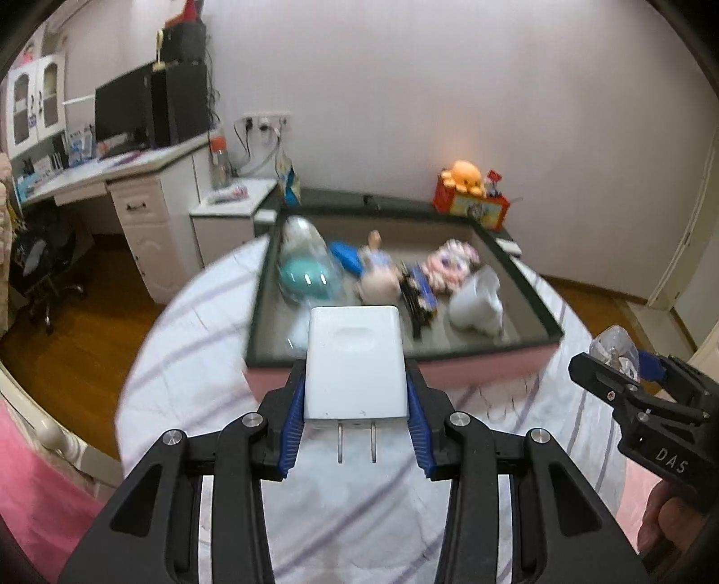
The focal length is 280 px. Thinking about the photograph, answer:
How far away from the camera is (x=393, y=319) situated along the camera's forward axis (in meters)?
0.12

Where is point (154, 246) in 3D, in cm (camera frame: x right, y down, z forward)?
(-83.4, -20.6, 93.9)

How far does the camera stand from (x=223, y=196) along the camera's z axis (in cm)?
109.0

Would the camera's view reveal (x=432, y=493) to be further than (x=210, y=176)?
No

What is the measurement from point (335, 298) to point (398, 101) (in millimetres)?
1165

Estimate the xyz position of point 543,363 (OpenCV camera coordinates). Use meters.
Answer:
(0.193, 0.068, 0.227)

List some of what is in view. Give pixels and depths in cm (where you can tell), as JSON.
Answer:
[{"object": "desk", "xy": [104, 179]}, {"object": "white cup", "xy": [478, 301], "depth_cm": 24.1}, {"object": "bottle", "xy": [613, 346]}, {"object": "pink box", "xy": [489, 364], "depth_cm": 20.5}, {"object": "doll", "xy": [377, 274], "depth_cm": 26.2}, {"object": "white plug-in charger", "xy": [354, 364], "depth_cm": 10.6}]

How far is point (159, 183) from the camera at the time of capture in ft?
2.49

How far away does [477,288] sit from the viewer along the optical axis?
260 millimetres

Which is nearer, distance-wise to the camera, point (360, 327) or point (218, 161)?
point (360, 327)

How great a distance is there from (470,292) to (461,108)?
3.964 ft

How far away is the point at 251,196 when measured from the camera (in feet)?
3.66

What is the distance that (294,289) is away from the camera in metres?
0.28

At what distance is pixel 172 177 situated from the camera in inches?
32.67

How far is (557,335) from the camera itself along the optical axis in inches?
8.09

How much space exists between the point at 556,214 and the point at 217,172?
1892 mm

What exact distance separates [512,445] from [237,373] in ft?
0.69

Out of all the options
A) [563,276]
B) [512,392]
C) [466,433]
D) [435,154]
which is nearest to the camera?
[466,433]
